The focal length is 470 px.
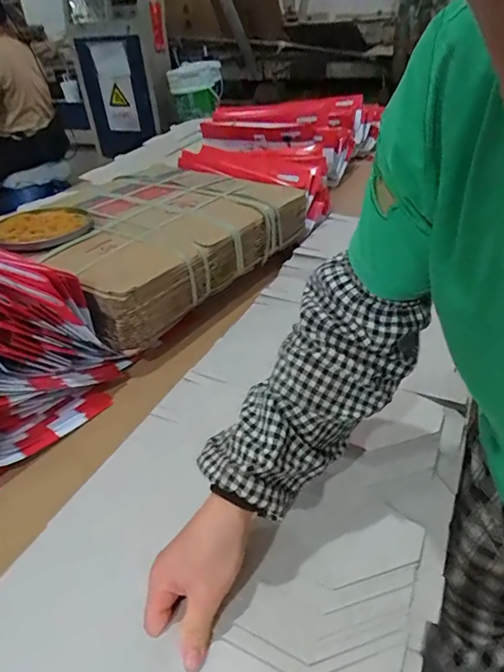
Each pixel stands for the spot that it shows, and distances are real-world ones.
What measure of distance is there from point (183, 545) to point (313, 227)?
797 mm

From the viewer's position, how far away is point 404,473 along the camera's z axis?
496 mm

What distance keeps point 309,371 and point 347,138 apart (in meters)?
1.066

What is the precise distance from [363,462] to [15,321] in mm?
456

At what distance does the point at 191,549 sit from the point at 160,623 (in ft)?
0.207

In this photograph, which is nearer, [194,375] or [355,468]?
[355,468]

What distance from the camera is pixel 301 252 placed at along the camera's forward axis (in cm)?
95.9

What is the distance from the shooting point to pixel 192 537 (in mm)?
383

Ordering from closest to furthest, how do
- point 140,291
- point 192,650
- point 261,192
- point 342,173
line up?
point 192,650 → point 140,291 → point 261,192 → point 342,173

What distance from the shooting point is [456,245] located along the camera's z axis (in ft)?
0.901

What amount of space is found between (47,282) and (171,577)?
0.381 metres

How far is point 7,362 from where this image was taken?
590mm

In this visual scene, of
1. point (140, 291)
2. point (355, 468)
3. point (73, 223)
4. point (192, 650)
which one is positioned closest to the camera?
point (192, 650)

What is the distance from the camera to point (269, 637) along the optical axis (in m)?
0.375

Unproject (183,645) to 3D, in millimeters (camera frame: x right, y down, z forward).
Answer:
(-53, 243, 372)

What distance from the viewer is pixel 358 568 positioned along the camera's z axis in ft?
1.378

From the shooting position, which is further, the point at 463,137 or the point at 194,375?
the point at 194,375

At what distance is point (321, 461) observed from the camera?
40.5 centimetres

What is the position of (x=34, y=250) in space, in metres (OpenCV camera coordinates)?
(-0.336, -0.132, 0.733)

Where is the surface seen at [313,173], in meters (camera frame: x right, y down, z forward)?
(0.137, -0.363, 1.059)

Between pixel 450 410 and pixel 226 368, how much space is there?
0.311m

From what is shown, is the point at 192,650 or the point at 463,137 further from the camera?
the point at 192,650

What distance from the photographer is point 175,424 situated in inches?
24.42
